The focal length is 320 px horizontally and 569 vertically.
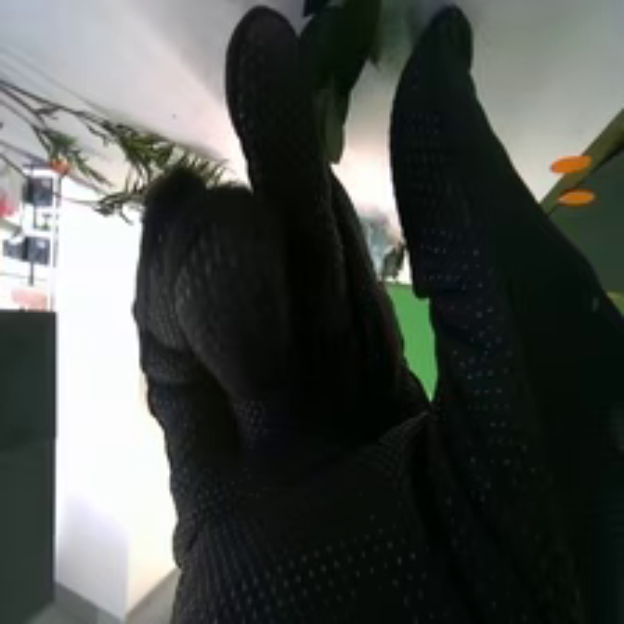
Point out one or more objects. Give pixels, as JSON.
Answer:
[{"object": "leafy sprig", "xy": [132, 157]}]

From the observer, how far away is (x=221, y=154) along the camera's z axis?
0.539 feet

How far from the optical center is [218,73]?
0.12 metres
